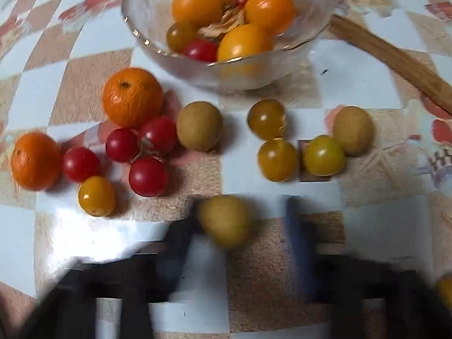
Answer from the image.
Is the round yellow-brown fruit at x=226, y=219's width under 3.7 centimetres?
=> yes
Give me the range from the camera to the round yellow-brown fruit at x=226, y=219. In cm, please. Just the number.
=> 10
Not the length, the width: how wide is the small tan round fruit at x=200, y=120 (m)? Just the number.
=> 0.02
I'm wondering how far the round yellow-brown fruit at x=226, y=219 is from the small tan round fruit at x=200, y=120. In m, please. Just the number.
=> 0.05
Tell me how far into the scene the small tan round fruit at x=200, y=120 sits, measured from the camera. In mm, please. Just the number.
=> 122
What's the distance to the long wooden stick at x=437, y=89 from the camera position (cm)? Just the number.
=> 15
